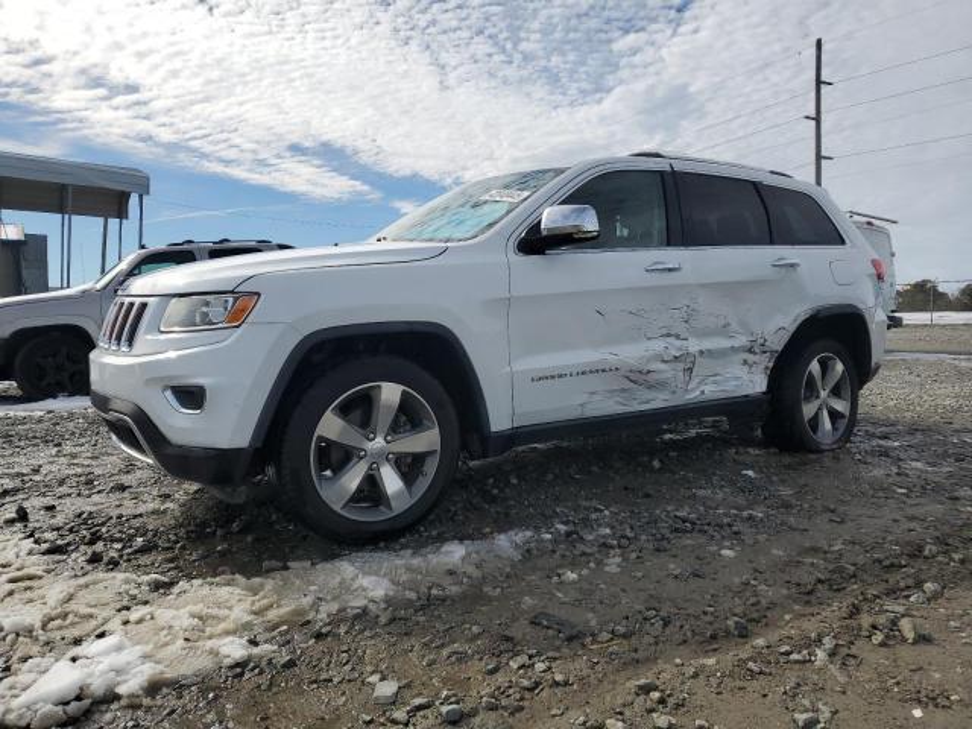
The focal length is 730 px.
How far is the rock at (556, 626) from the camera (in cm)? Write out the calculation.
Edge pixels: (533, 614), (581, 636)
Real size ≈ 18.7 cm
Size in the image = √((581 − 533)² + (636 − 614)²) = 53 px
Distance = focal length × real size ÷ size in the image = 730 × 18.7 ÷ 53 = 257.6 cm
